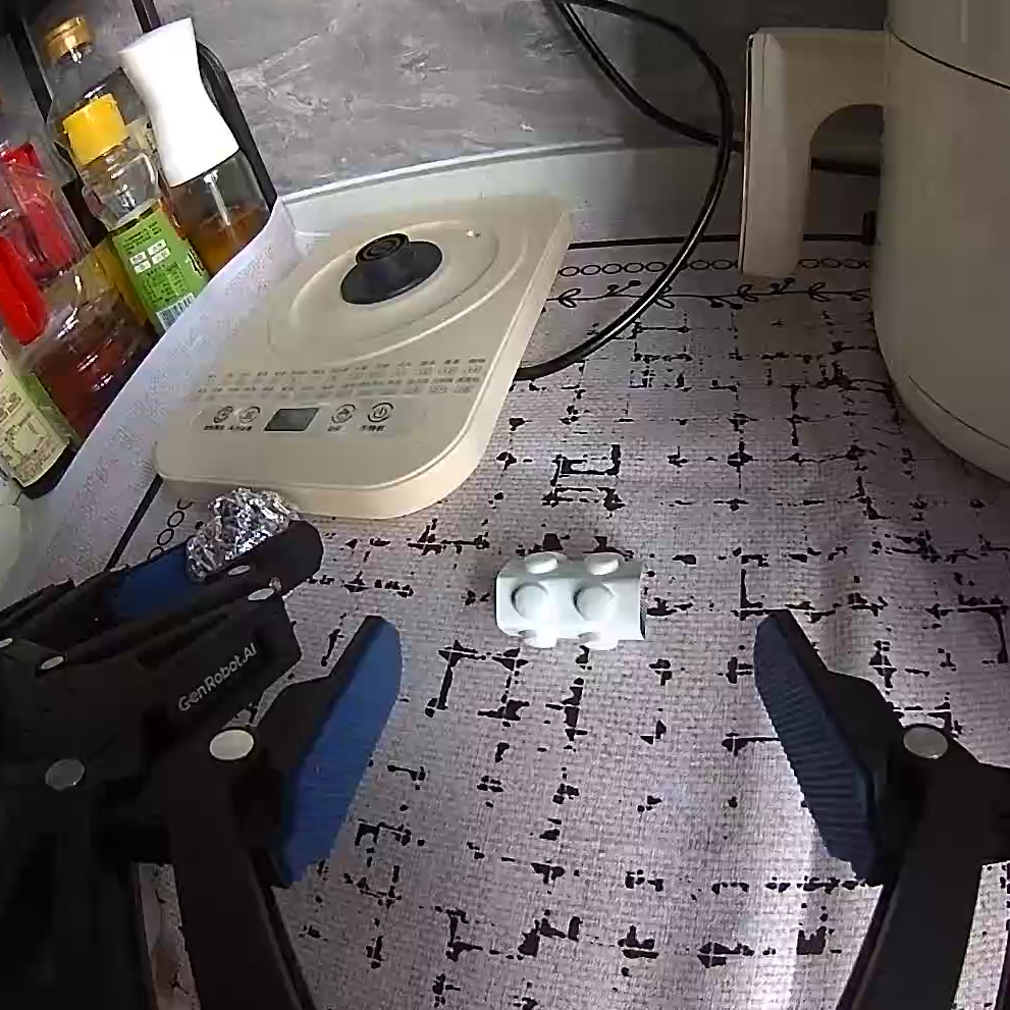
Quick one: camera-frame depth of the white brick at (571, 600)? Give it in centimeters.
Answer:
17.1 centimeters
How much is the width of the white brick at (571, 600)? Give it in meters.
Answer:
0.025 meters
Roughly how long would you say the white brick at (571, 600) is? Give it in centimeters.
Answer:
4.1 centimeters
